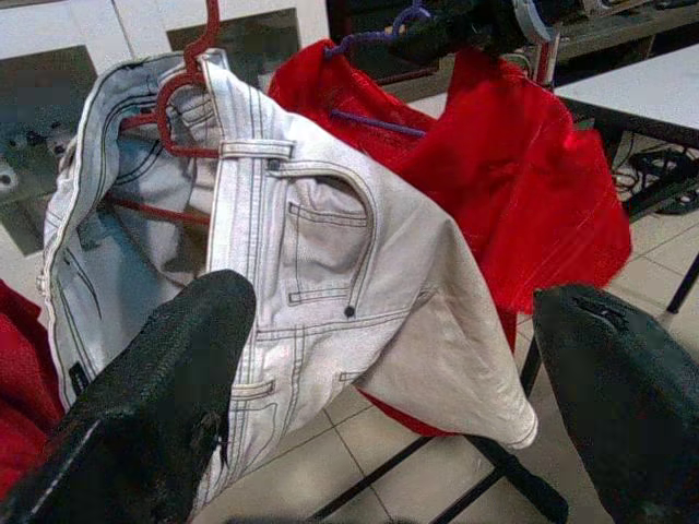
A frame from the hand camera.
Operator: Depth reading at point (344, 79)?
(1) 25 cm
(2) 43 cm
Robot: 2
Operator: Which has the lower depth value, point (135, 500) or point (381, 257)?
(1) point (381, 257)
(2) point (135, 500)
Robot: 2
Operator: Of point (268, 374) and point (500, 87), which sits deeper in the scene?
(1) point (500, 87)
(2) point (268, 374)
Robot: 1
Operator: How far is point (317, 274) from where the picture was taken?
(1) 33 cm
(2) 59 cm
(3) 107 cm
(4) 18 cm
Robot: 1
Operator: So how far away from us is point (118, 117) in this picture?
(1) 32 cm
(2) 63 cm
(3) 45 cm
Robot: 1
